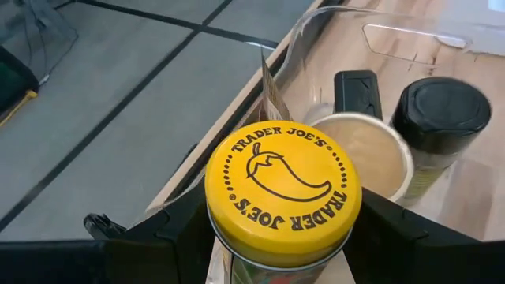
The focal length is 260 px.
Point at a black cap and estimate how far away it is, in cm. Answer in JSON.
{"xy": [443, 113], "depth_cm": 13.9}
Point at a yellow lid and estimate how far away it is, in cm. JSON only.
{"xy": [282, 188], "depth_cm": 7.2}
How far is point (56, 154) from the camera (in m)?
1.626
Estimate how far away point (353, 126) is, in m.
0.123
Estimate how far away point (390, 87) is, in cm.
29.0
